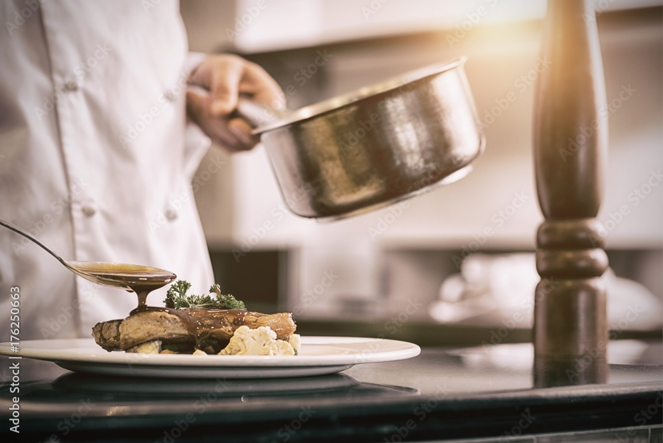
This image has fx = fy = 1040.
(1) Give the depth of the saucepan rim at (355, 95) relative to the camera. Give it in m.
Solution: about 0.752 m
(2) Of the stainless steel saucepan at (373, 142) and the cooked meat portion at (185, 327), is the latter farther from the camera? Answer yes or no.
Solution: no
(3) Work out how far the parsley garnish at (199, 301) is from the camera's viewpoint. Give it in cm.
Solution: about 72.1 cm
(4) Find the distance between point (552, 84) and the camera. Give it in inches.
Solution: about 32.7 in
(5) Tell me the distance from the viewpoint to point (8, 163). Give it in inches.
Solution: about 41.2 in
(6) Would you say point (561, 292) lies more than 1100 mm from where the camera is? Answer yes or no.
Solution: no
